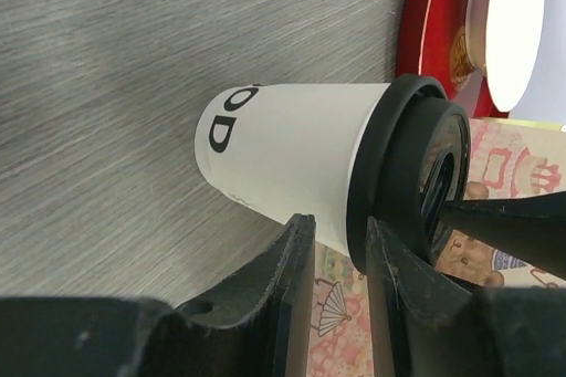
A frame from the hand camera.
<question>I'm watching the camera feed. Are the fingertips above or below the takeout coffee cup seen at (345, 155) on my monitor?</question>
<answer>The fingertips appear below the takeout coffee cup seen at (345, 155) in the shot.</answer>
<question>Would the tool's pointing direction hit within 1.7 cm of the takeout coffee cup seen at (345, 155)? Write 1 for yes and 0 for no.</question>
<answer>1</answer>
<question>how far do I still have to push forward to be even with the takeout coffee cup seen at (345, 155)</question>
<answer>Depth-wise, along the approach, the takeout coffee cup seen at (345, 155) lies in front of the fingers by 2.6 cm.</answer>
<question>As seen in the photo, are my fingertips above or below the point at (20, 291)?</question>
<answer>In the photo, the fingertips are above the point at (20, 291).</answer>
